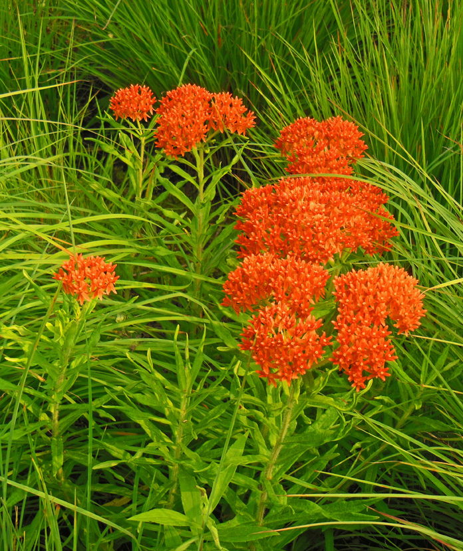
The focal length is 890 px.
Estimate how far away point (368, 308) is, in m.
0.65
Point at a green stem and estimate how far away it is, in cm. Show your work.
Position in the image: (200, 228)
Opposite edges: (197, 314), (200, 147)
Size in pixels = √((200 - 197)² + (314 - 147)²) = 167 px
Real size ≈ 16.4 cm
Depth = focal length × real size / size in pixels = 890 × 16.4 / 167 = 87.4 cm
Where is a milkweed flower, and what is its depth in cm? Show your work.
Position in the image: (314, 219)
Opposite edges: (238, 221), (392, 217)
Size in pixels = √((392 - 238)² + (221 - 217)²) = 154 px
Real size ≈ 12.9 cm
Depth = focal length × real size / size in pixels = 890 × 12.9 / 154 = 74.6 cm
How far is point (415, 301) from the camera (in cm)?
67.3
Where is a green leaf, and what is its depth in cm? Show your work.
Position in the image: (227, 470)
Opposite edges: (210, 510), (245, 433)
Size in pixels = √((245 - 210)² + (510 - 433)²) = 85 px
Real size ≈ 5.9 cm
Depth = focal length × real size / size in pixels = 890 × 5.9 / 85 = 61.8 cm
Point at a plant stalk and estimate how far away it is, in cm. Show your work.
Position in the image: (277, 445)
Opposite edges: (259, 524), (297, 379)
Size in pixels = √((297 - 259)² + (524 - 379)²) = 150 px
Real size ≈ 11.2 cm
Depth = focal length × real size / size in pixels = 890 × 11.2 / 150 = 66.5 cm
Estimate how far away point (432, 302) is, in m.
0.83
